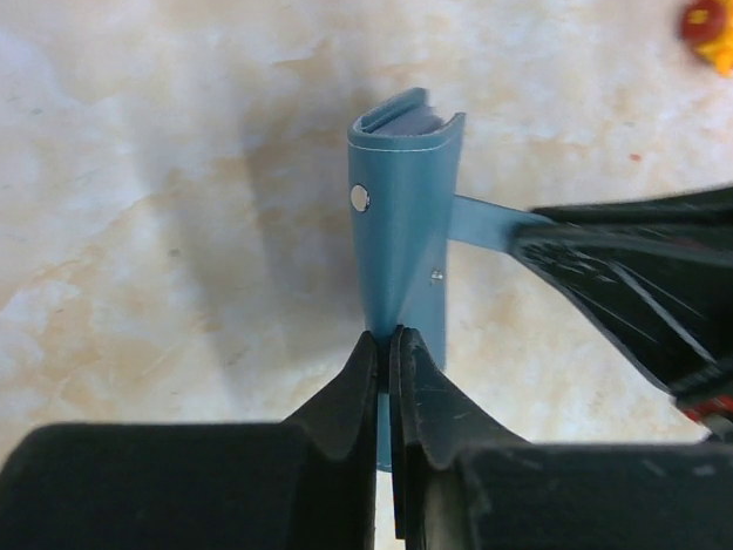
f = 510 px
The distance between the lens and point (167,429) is 3.5 centimeters.
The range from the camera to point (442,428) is 8.0 centimeters.
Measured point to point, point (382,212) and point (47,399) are 12.2 centimeters apart.
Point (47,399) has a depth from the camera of 16.2 centimeters.
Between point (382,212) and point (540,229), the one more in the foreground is point (382,212).
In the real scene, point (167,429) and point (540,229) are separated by 17.1 centimeters, point to point.
